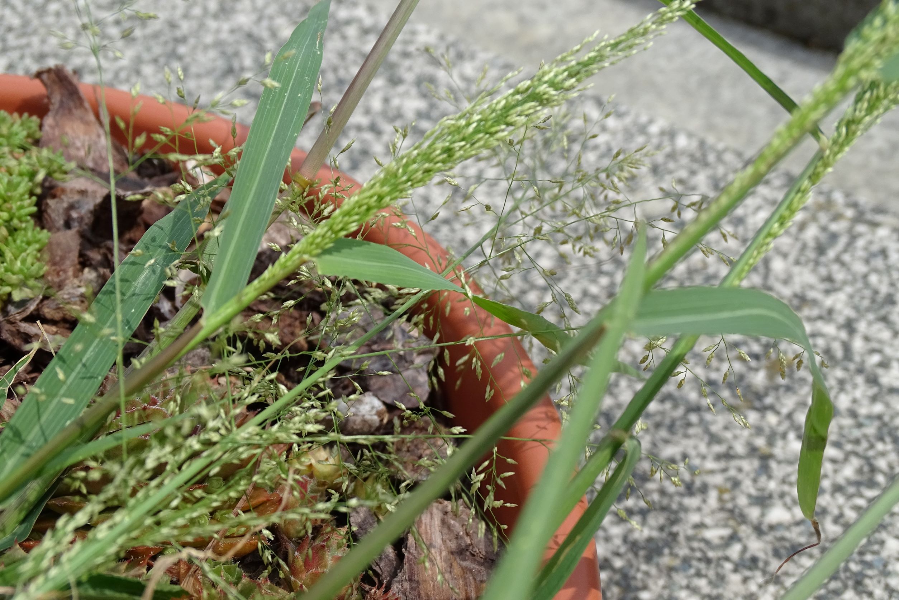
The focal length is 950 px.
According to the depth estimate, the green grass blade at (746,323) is 0.27 meters from the camera.
